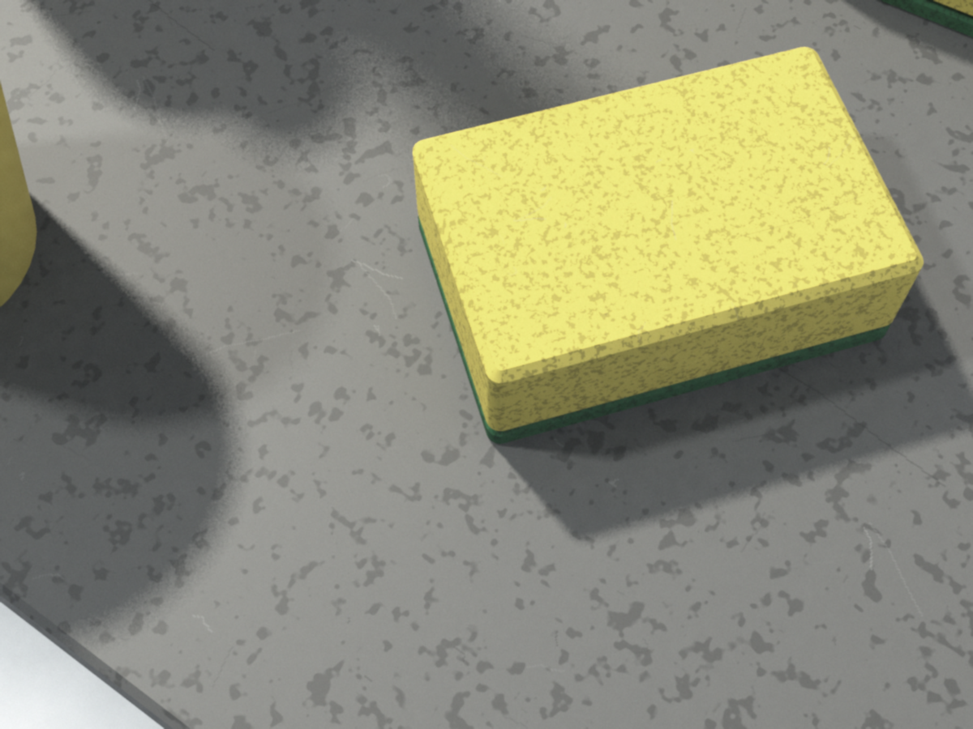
Quick check: how far is the sponge @ 659,241 from the surface at 941,643 in metres? Roughly is fine.
=> 0.10 m.
Estimate depth: the sponge @ 659,241. Use metres. Roughly is fine.
=> 0.29 m.
Which one is deeper in the image, the surface at 803,273 or the surface at 593,76?
=> The surface at 593,76.
Please compute the straight-line distance between the surface at 75,105 and the surface at 619,102. Use metres. Roughly is fine.
=> 0.14 m.
